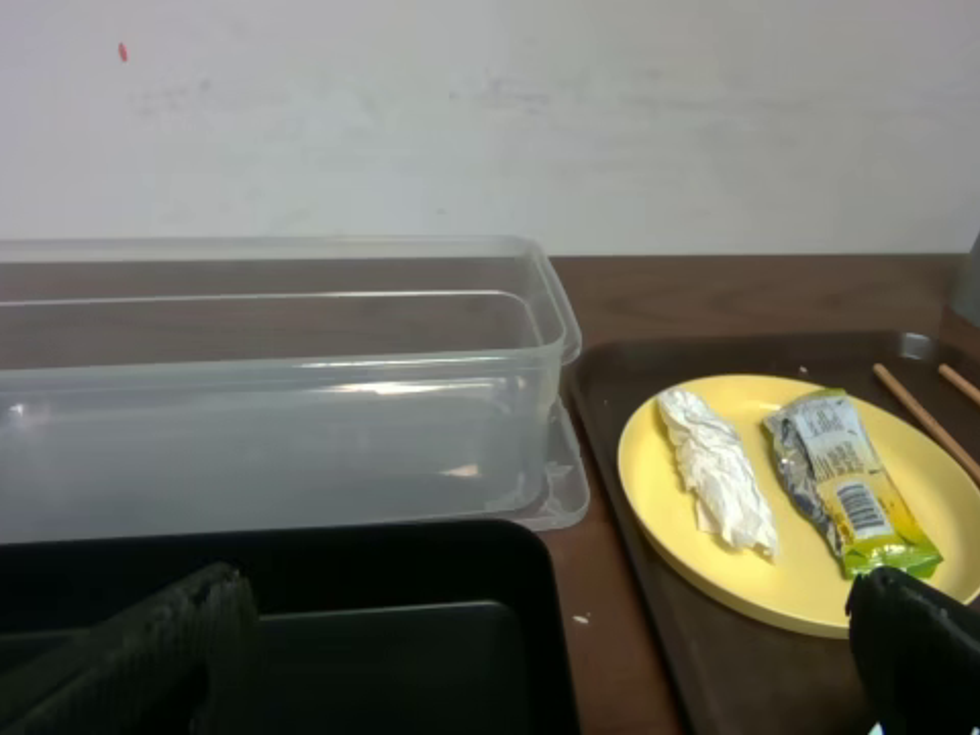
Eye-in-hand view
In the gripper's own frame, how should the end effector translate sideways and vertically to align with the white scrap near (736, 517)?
right by 8.7 centimetres, down by 13.0 centimetres
